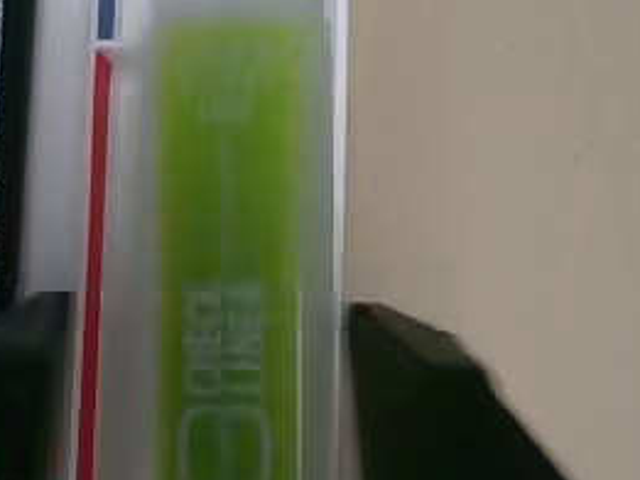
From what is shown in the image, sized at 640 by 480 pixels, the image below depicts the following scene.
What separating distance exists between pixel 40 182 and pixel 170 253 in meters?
0.042

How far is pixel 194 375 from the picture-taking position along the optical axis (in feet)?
0.408

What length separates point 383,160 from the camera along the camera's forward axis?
162 mm

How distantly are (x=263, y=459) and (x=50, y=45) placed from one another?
0.271ft

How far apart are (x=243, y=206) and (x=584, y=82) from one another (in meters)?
0.065

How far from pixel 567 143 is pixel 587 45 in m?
0.016

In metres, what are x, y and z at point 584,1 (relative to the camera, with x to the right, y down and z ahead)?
(0.041, -0.038, 0.165)

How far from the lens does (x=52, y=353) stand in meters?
0.103

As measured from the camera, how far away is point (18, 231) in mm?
153

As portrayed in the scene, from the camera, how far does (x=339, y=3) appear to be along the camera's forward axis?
0.165 m

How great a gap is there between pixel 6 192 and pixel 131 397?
39mm

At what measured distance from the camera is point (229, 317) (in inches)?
4.94

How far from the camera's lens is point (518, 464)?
0.309 feet

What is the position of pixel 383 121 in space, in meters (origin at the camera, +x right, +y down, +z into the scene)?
(0.010, -0.019, 0.163)

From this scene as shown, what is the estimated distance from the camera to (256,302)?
0.413ft

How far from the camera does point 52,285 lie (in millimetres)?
155

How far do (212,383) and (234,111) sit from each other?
0.036m

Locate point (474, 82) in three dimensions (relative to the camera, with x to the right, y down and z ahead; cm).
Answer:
(2.4, -2.5, 16.3)
